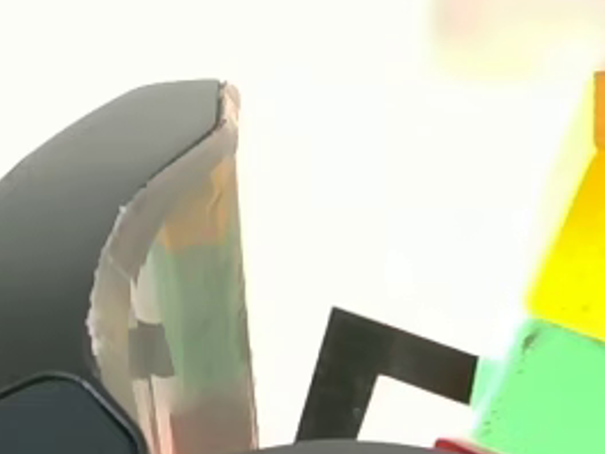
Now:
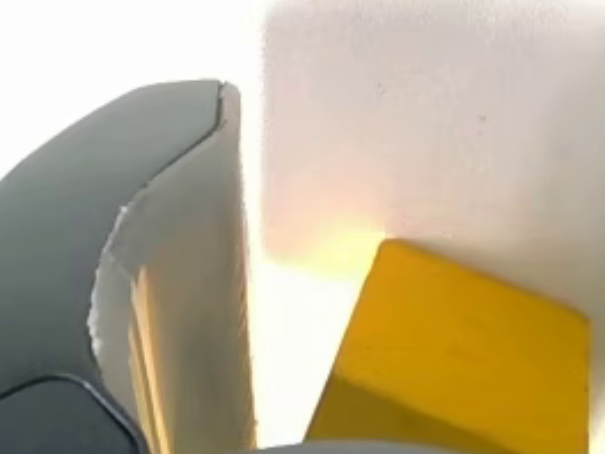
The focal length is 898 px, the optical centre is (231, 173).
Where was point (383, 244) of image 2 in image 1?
[593, 75]
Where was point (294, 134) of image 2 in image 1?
out of view
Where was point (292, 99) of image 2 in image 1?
out of view
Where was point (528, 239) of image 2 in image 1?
out of view
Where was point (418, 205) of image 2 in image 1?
out of view
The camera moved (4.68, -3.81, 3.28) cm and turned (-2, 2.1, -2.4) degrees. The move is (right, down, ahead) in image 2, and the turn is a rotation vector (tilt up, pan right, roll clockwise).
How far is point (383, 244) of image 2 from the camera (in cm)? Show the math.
Match in image 1: (593, 75)
Lens distortion: small
With the camera's turn undone = (593, 75) rotated by (2, -2.1, 2.4) degrees = (561, 59)
Disparity in y = 59 − 244 = -185 px
Pixels from centre = 59 − 173 = -114 px
Depth = (focal length × move down − pixels from centre × move ahead) / disparity = (898 × (-3.81) − (-114) × 3.28) / (-185) = (-3421.38 − (-373.92)) / (-185) = -3047.46 / (-185) = 16.5 cm
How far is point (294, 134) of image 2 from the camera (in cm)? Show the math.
Match in image 1: out of view, so can't triangulate
Depth by eye ≈ 16.4 cm
